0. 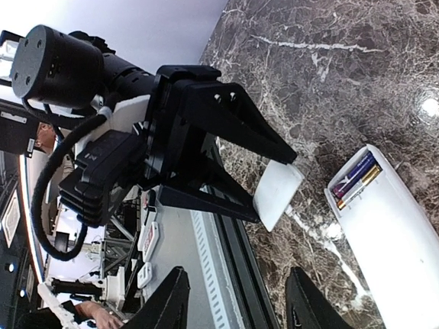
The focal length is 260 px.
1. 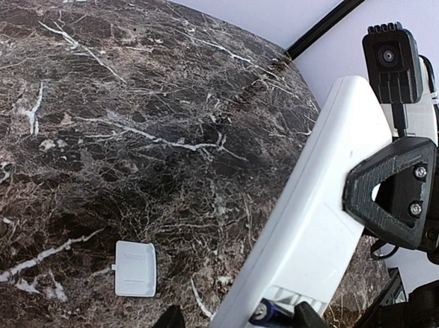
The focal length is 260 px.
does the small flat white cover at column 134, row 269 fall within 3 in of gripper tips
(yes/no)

no

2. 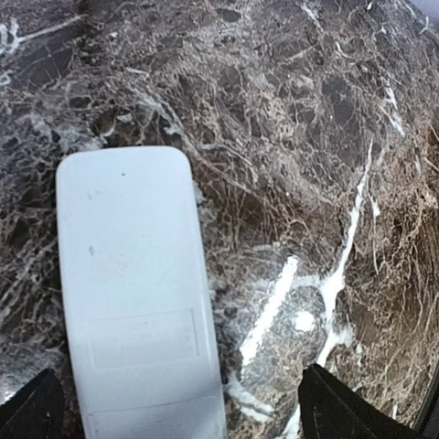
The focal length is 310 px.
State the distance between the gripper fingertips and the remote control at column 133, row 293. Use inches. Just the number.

1.4

